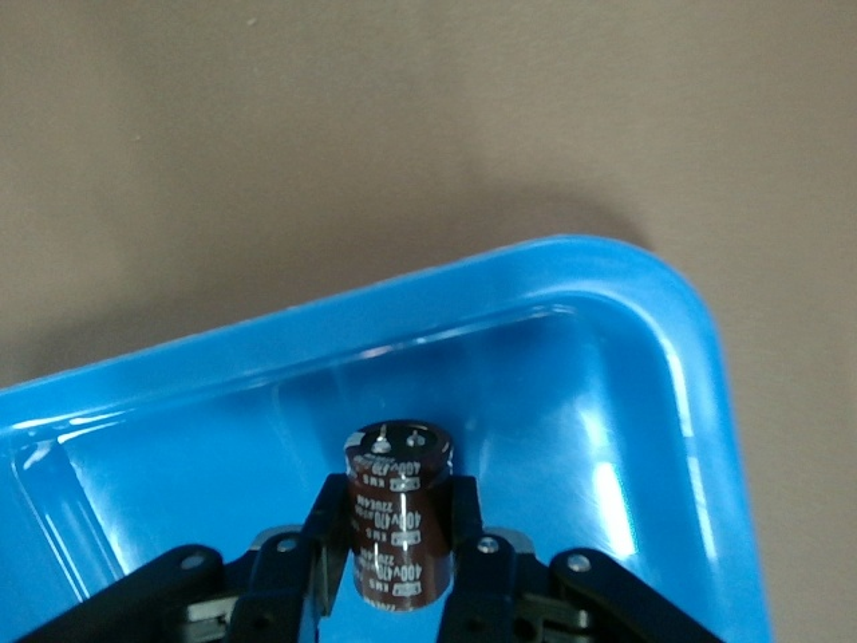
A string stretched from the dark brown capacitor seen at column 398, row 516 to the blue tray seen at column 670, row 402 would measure 7.4 centimetres.
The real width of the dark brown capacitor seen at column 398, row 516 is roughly 2.6 centimetres.
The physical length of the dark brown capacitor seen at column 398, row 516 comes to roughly 5.0 centimetres.
